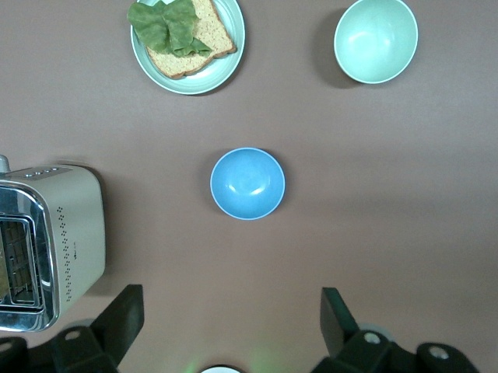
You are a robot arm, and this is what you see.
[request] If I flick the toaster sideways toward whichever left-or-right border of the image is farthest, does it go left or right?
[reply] right
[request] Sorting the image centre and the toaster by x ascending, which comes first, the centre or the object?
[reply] the object
